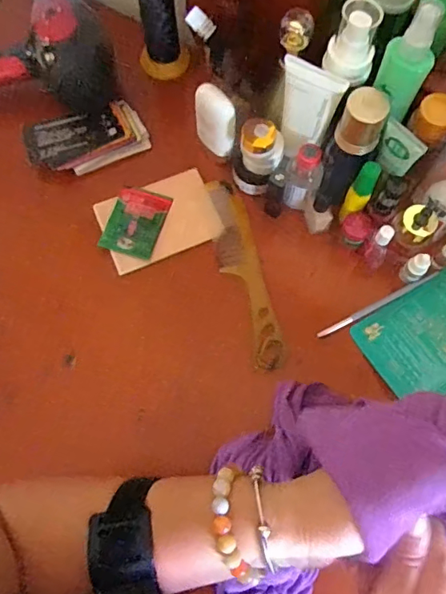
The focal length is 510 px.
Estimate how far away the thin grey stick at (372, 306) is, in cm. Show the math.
Edges: (317, 338), (437, 273)
Physical size ≈ 14.3 cm
Apparent size = sqrt((437 - 317)^2 + (338 - 273)^2) = 136 px
Depth = focal length * physical size / apparent size = 510 * 14.3 / 136 = 53.6 cm
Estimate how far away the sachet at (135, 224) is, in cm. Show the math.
Edges: (147, 191), (122, 254)
Physical size ≈ 7.5 cm
Apparent size = sqrt((147 - 122)^2 + (254 - 191)^2) = 68 px
Depth = focal length * physical size / apparent size = 510 * 7.5 / 68 = 56.2 cm
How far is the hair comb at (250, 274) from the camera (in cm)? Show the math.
Edges: (216, 181), (270, 371)
Physical size ≈ 21.2 cm
Apparent size = sqrt((270 - 216)^2 + (371 - 181)^2) = 198 px
Depth = focal length * physical size / apparent size = 510 * 21.2 / 198 = 54.6 cm
